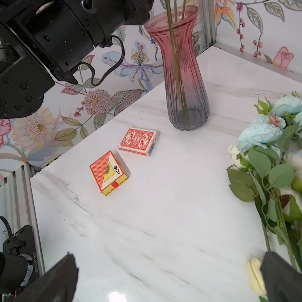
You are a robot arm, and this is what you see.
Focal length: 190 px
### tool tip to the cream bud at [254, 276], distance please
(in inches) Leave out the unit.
9.2

